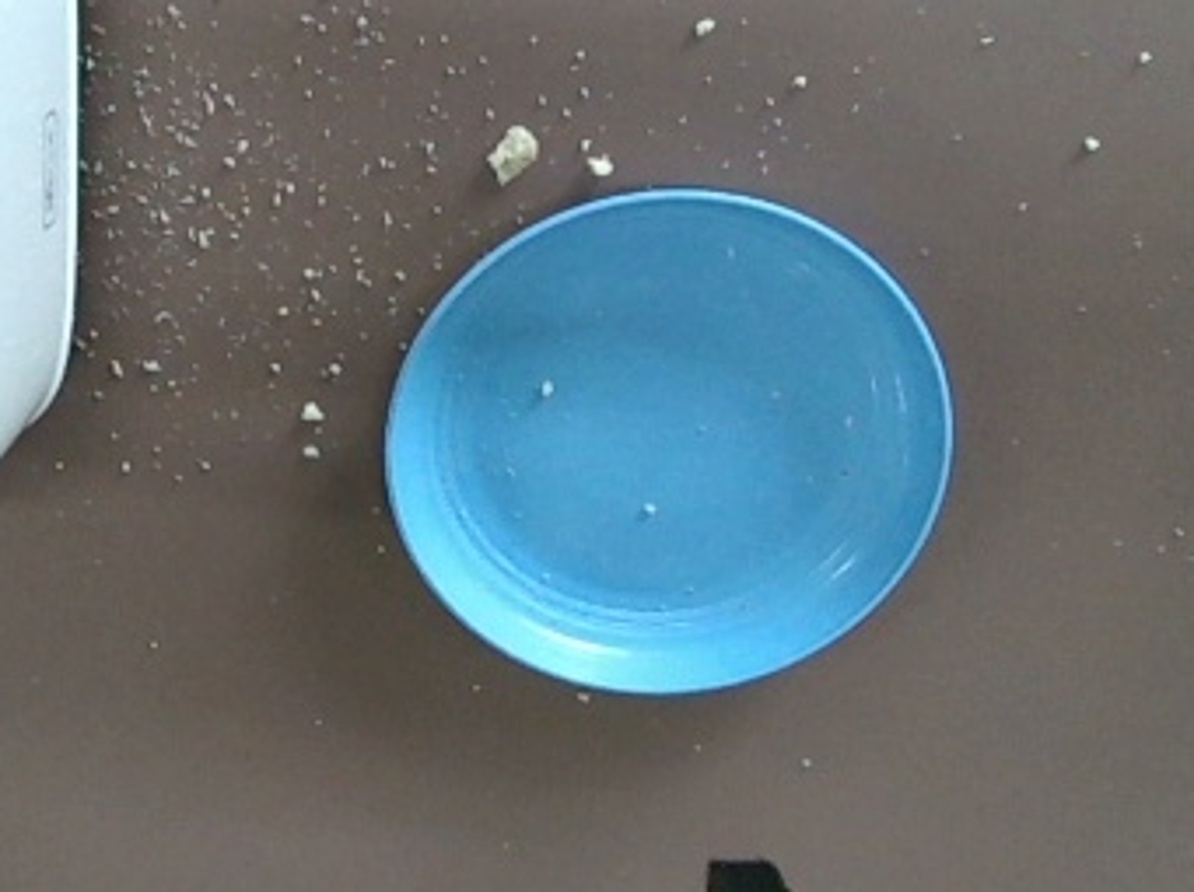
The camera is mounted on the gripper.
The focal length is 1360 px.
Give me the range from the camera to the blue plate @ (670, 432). About 49.3 centimeters from the camera.
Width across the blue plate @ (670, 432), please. My estimate is 19.6 centimeters.
